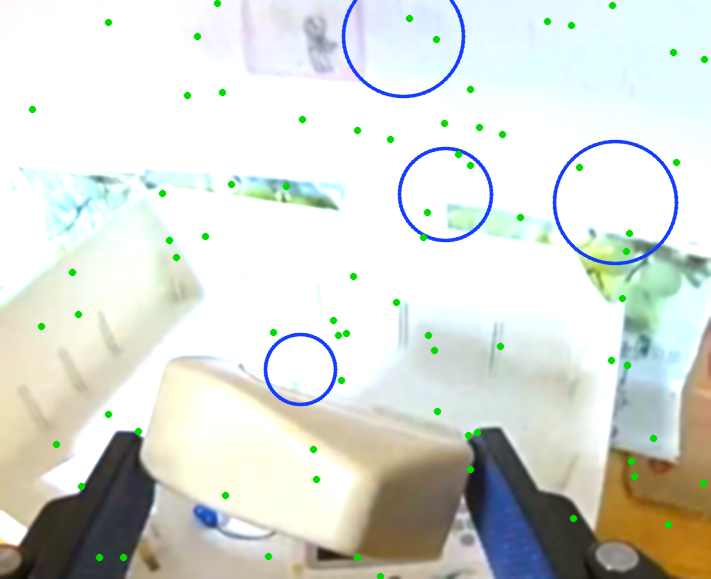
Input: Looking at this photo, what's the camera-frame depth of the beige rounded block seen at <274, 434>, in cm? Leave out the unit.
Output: 9.1
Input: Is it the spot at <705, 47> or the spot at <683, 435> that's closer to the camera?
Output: spot at <705, 47>
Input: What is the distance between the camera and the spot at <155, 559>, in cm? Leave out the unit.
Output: 25.5
